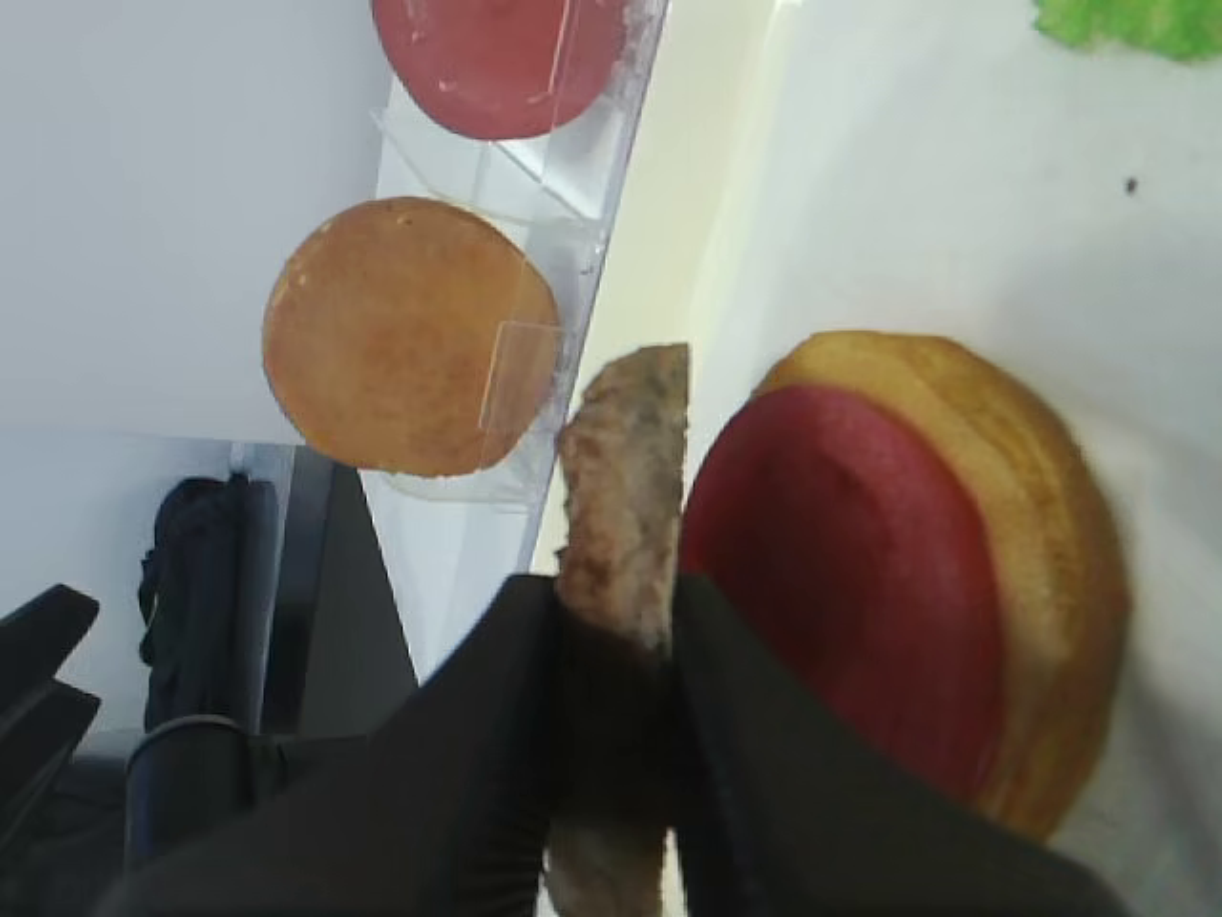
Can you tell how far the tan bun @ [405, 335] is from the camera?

12.0 inches

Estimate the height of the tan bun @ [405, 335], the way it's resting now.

3.6 inches

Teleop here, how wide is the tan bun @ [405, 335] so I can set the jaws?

3.6 inches

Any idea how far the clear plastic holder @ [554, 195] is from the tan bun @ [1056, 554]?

10.1 inches

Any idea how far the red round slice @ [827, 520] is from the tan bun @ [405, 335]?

7.5 inches

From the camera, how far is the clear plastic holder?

13.7 inches

